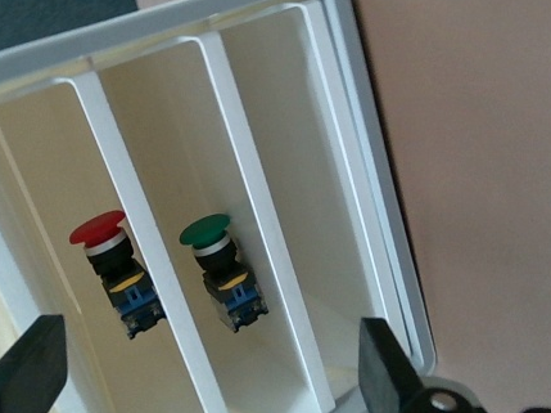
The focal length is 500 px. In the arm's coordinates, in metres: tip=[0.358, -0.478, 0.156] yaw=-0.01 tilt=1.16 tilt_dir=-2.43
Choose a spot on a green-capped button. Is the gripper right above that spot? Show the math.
Green-capped button: pixel (220, 266)
Where the gripper would land: (526, 165)
Error right in the picture ≈ -0.111 m
Error up in the picture ≈ -0.133 m
Picture right, in the arm's axes = (cos(yaw), sin(yaw)) = (cos(-0.01), sin(-0.01)) = (1.000, -0.010)
Picture up, in the arm's axes = (-sin(yaw), cos(yaw)) = (0.010, 1.000)
Move = error right × picture right + error up × picture up = -0.111 × (1.000, -0.010) + (-0.133) × (0.010, 1.000) = (-0.112, -0.132) m
Target = tip + move = (0.358, -0.478) + (-0.112, -0.132) = (0.246, -0.610) m
Length of the move = √((-0.112)² + (-0.132)²) = 0.173 m
Lined up (within 0.02 m)? 0.173 ≥ 0.02, so no
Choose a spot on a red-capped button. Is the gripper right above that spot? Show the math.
Red-capped button: pixel (113, 266)
Where the gripper would land: (526, 165)
Error right in the picture ≈ -0.125 m
Error up in the picture ≈ -0.101 m
Picture right, in the arm's axes = (cos(yaw), sin(yaw)) = (cos(-0.01), sin(-0.01)) = (1.000, -0.010)
Picture up, in the arm's axes = (-sin(yaw), cos(yaw)) = (0.010, 1.000)
Move = error right × picture right + error up × picture up = -0.125 × (1.000, -0.010) + (-0.101) × (0.010, 1.000) = (-0.126, -0.100) m
Target = tip + move = (0.358, -0.478) + (-0.126, -0.100) = (0.232, -0.578) m
Length of the move = √((-0.126)² + (-0.100)²) = 0.161 m
Lined up (within 0.02 m)? 0.161 ≥ 0.02, so no
